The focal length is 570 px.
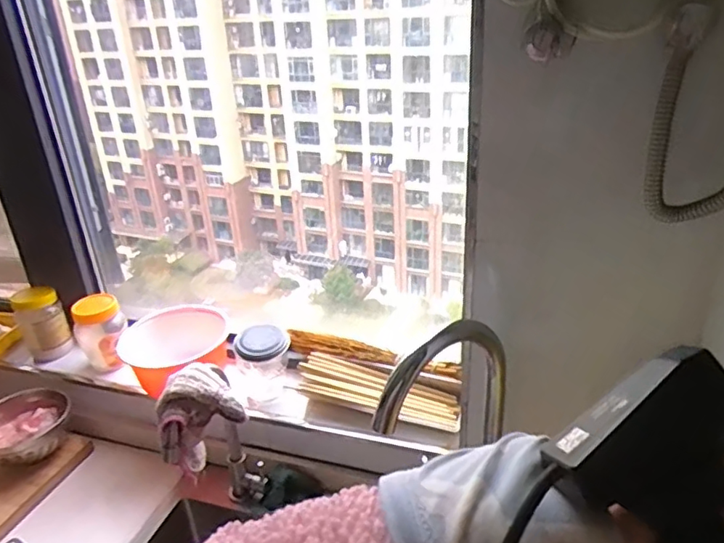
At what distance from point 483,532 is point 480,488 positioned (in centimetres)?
1.7

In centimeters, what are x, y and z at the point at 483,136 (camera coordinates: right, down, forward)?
(12.4, -13.9, 58.3)

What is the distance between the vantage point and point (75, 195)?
109.9 centimetres

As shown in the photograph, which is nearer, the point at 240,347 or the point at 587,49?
the point at 587,49

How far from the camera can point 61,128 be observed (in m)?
1.037

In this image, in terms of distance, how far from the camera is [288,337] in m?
0.885

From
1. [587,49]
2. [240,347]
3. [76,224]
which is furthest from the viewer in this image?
[76,224]

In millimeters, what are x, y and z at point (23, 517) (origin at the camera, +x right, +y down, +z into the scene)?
(-498, 362, 839)

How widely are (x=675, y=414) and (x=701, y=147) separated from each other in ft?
1.287

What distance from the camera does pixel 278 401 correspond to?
35.30 inches

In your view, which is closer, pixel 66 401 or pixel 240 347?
pixel 240 347

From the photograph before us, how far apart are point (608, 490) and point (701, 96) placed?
42.6 centimetres

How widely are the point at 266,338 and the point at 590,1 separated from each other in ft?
2.002

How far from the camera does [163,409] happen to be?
676 mm

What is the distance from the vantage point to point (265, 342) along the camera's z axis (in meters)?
0.862

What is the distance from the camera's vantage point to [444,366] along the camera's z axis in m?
0.861

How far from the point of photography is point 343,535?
0.217 m

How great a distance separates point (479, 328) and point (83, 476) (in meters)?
0.737

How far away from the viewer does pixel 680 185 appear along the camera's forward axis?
51.8 cm

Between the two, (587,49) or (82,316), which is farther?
(82,316)

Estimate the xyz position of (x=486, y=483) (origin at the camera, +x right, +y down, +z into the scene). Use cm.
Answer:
(4.9, 8.3, 22.3)

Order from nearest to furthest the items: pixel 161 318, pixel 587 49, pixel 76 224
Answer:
pixel 587 49, pixel 161 318, pixel 76 224

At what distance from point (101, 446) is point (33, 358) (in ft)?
0.683
